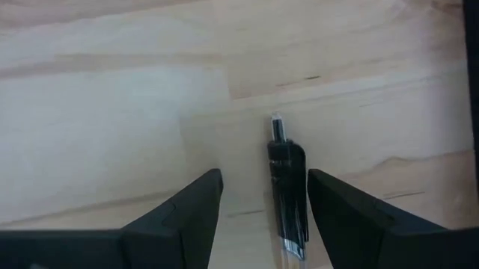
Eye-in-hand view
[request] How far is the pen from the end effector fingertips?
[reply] 14 millimetres
